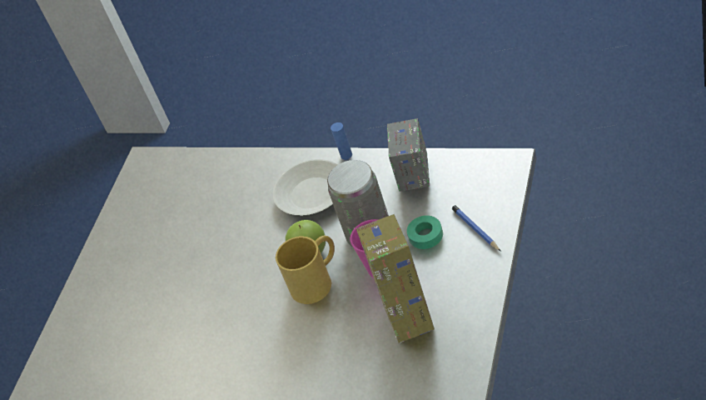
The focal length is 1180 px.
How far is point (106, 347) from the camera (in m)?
2.129
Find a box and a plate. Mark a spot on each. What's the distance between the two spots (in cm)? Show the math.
Box: pixel (408, 155), depth ~ 215.0 cm
Plate: pixel (304, 187), depth ~ 228.1 cm
Offset in the image plane ~ 20.3 cm
Depth offset = 228.1 - 215.0 = 13.1 cm
Distance = sqrt(offset in the image plane**2 + depth offset**2) = sqrt(20.3**2 + 13.1**2) = 24.2 cm
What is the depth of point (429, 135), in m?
3.336
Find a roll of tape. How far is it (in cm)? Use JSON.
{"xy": [427, 238], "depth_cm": 209.8}
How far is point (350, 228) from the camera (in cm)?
209.8
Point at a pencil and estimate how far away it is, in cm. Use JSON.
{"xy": [474, 227], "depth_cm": 210.2}
